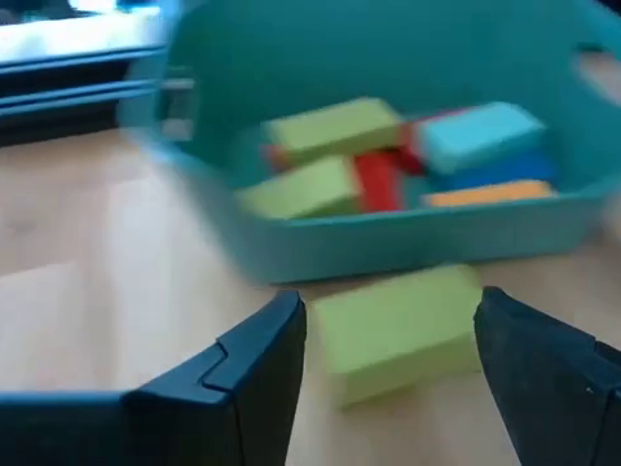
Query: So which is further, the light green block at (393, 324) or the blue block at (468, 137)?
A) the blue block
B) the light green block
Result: A) the blue block
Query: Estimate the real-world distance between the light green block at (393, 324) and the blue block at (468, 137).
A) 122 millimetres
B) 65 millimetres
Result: A) 122 millimetres
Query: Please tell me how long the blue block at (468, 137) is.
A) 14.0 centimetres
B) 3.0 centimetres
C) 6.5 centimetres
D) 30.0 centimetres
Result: C) 6.5 centimetres
